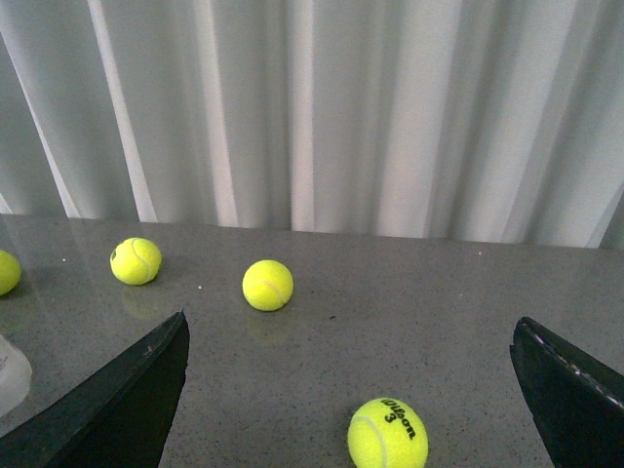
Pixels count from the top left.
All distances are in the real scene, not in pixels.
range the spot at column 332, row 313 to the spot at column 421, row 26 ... 409 mm.
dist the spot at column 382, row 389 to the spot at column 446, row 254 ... 314 mm.
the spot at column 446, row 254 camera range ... 654 mm.
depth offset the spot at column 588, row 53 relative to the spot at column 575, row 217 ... -118 mm.
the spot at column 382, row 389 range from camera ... 414 mm.
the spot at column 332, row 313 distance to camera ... 517 mm.
